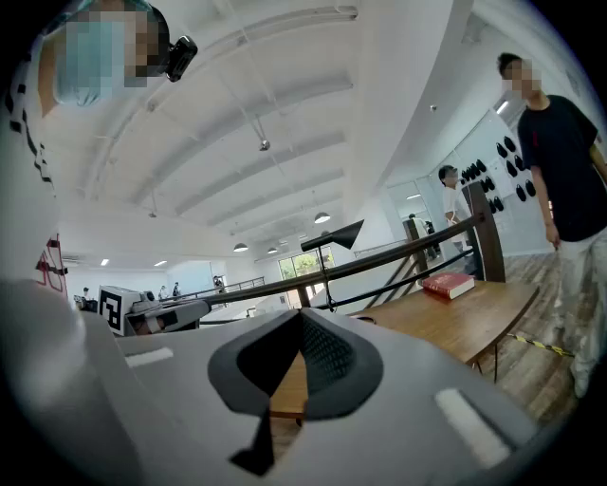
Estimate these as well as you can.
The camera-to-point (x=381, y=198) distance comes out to 3.28 m.
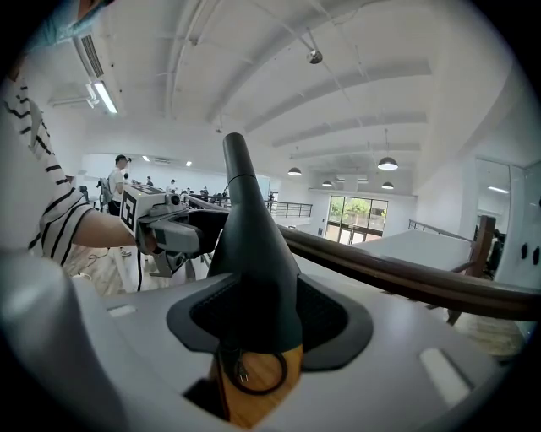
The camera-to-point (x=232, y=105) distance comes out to 3.02 m.
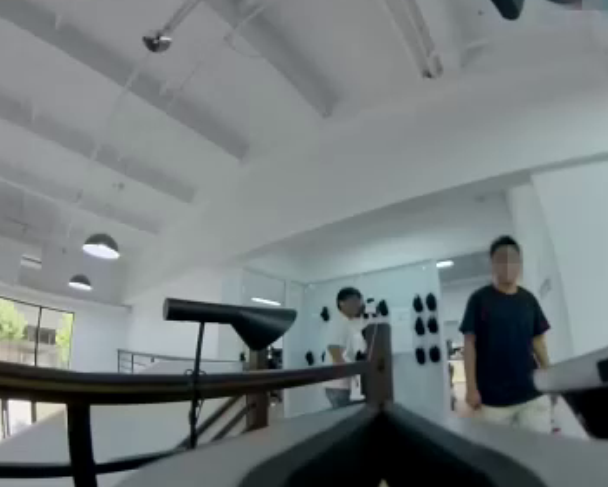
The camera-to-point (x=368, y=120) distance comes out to 2.57 m.
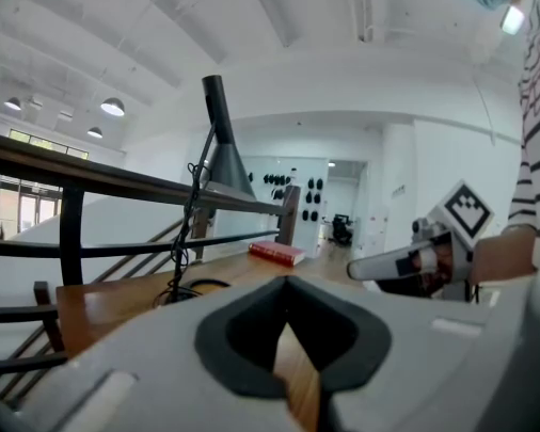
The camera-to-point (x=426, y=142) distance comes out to 1.16 m.
